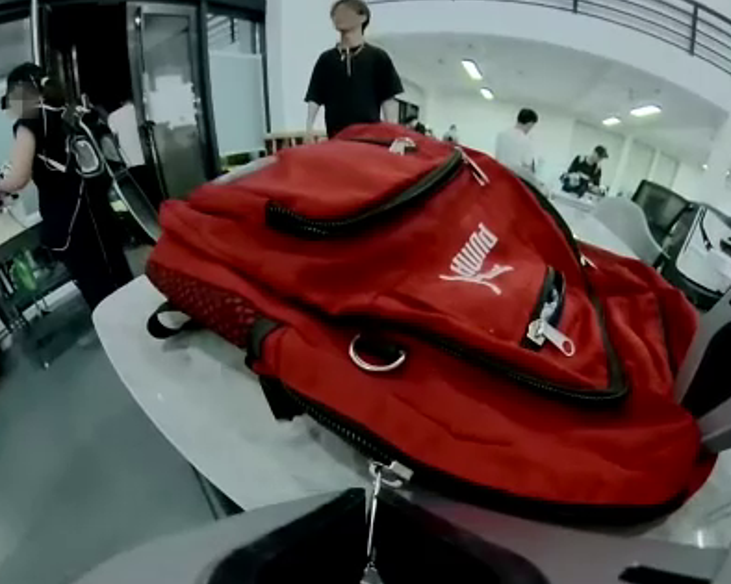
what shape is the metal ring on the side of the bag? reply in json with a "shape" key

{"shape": "d-shaped"}

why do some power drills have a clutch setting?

it limits the torque so you don't overdrive or strip the screw.

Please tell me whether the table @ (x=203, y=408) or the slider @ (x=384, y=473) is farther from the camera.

the table

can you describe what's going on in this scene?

a red puma backpack is lying on a pale tabletop, with the black gripper right in front of it near a zipper pull. behind it is a bright indoor space with several people, including someone in a black t-shirt standing just past the bag. there are glass doors on the left and ceiling lights on the right.

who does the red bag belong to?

can't tell from the photo

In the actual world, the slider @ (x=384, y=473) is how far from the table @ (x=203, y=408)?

approx. 0.108 metres

